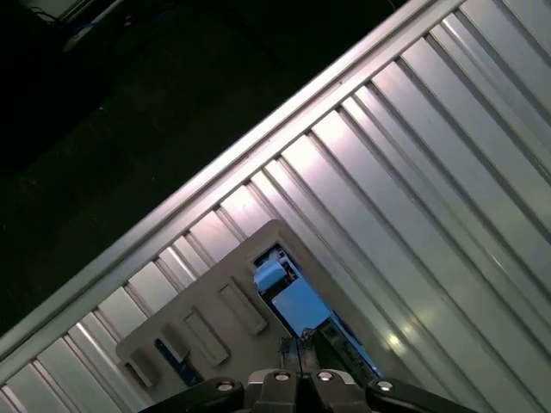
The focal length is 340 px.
<question>Please tell me the depth of the spot at (349, 390) as seen from the camera. Answer in a sentence.</question>
<answer>That's 10.3 cm.</answer>
<question>which is nearer, the spot at (510, 284) or the spot at (111, 175)
Tell me briefly.</question>
<answer>The spot at (510, 284), it seems.</answer>
<question>Who's closer to the camera, the spot at (314, 15) or the spot at (474, 145)? Tell me briefly.</question>
<answer>The spot at (474, 145).</answer>
<question>Are the camera and the spot at (247, 70) separated by more than 72 cm?</question>
<answer>yes</answer>
<question>Let me know the depth of the spot at (220, 231). Tell me briefly.</question>
<answer>About 34.0 cm from the camera.</answer>
<question>If I drew a straight line from the spot at (510, 284) to the spot at (111, 175), how long would it be? Tell me briefly.</question>
<answer>114.9 cm</answer>
